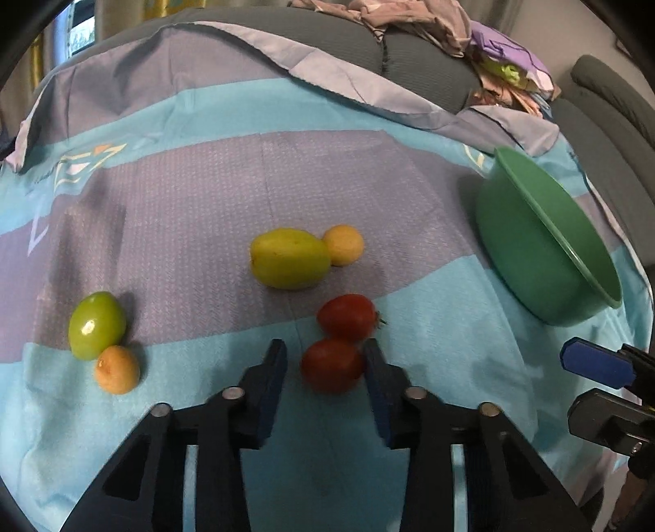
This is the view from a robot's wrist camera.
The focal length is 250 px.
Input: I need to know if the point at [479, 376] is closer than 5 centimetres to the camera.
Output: no
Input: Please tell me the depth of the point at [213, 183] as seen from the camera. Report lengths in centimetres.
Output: Maybe 17.4 centimetres.
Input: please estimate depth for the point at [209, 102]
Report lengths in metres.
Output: Estimated at 0.282 metres.
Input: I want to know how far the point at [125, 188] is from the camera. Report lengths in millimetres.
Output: It's about 152 millimetres away.
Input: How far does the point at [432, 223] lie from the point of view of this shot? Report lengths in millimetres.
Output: Maybe 161 millimetres.
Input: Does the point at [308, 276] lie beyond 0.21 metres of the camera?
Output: no
